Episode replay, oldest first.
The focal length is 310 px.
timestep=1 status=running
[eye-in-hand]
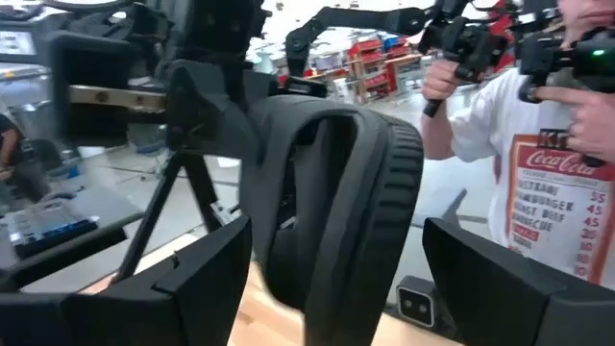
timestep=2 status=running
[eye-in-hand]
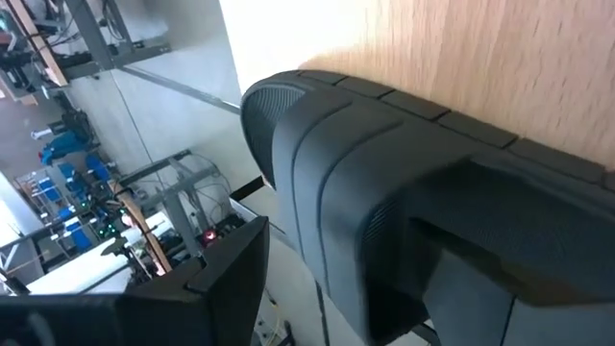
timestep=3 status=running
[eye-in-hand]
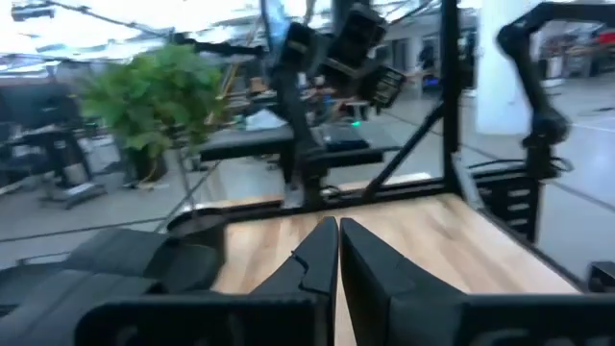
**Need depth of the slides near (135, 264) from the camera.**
10.2 in

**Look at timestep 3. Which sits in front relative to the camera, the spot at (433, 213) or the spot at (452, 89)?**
the spot at (433, 213)

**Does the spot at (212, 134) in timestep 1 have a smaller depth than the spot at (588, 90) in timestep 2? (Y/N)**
N

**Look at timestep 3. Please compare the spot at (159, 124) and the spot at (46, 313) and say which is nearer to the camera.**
the spot at (46, 313)

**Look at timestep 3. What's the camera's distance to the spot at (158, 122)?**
19.5 in

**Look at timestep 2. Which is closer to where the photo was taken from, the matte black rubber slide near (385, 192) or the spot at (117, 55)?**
the matte black rubber slide near (385, 192)

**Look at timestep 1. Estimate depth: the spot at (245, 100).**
8.6 in

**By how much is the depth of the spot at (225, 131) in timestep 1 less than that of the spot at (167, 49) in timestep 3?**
11.7 in

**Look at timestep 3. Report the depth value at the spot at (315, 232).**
3.5 in

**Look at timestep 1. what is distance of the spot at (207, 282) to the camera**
2.8 in

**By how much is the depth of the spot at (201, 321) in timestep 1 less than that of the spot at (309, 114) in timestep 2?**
1.8 in

